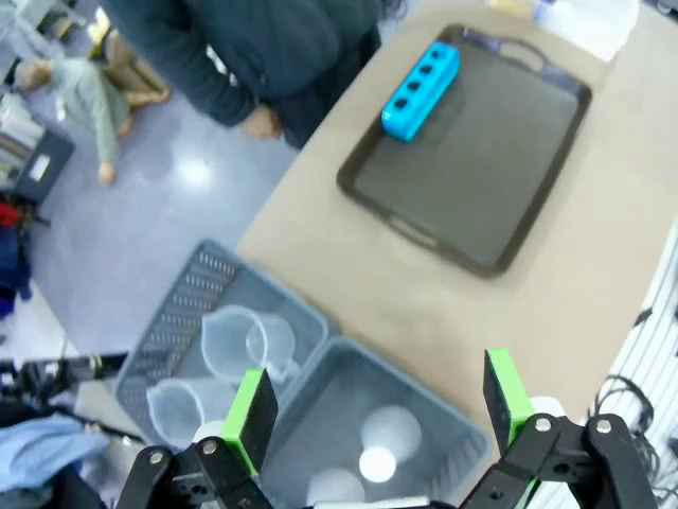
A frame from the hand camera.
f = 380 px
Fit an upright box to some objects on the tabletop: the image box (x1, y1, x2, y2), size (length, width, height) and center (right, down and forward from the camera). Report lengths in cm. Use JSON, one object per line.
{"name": "dark brown tray", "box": [337, 25, 592, 276], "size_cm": [41.6, 28.4, 1.5], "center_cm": [22.0, -19.9, 55.6]}

